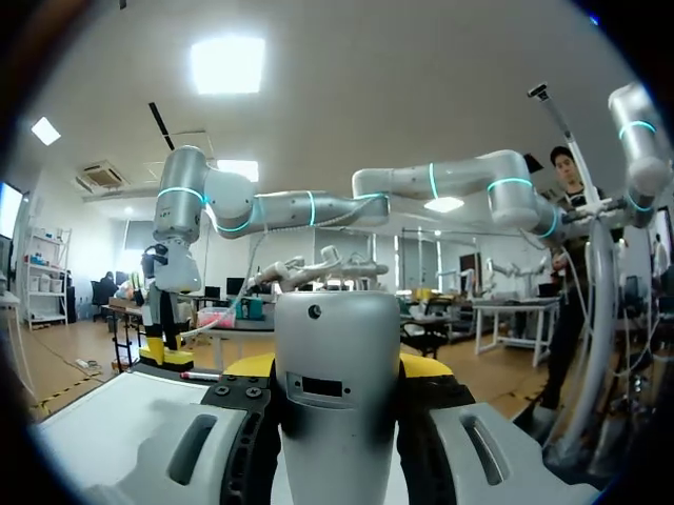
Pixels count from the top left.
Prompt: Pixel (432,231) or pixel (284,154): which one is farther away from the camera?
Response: pixel (432,231)

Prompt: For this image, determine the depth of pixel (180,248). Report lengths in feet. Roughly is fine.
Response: 1 foot

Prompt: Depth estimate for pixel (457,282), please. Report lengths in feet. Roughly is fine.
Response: 16 feet

